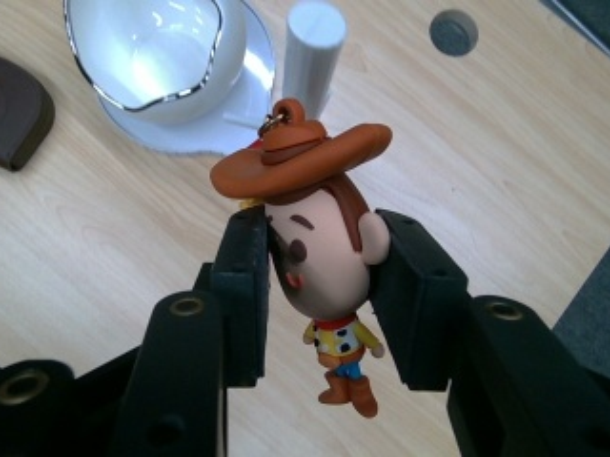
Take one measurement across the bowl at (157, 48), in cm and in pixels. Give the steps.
Real size ~ 12.7 cm
Edges: (77, 61), (241, 61)
Size in pixels = 241 - 77 = 164 px
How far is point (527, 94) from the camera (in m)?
0.412
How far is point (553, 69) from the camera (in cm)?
41.6
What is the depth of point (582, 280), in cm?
40.1
